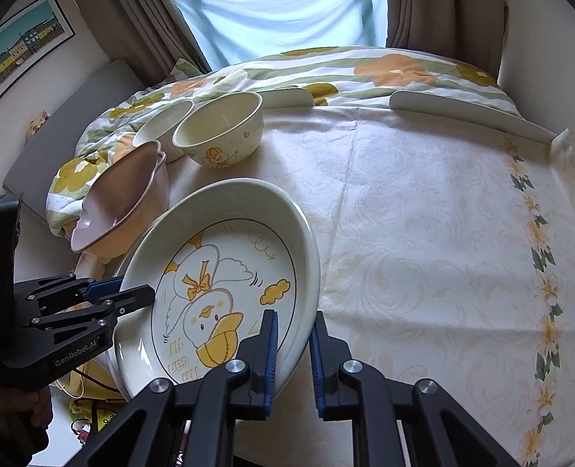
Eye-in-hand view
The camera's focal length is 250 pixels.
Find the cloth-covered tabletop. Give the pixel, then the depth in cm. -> (431, 230), 17.7 centimetres
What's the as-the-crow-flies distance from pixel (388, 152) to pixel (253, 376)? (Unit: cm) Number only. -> 23.7
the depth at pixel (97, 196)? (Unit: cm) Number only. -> 25.5
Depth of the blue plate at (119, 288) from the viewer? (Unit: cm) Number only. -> not visible
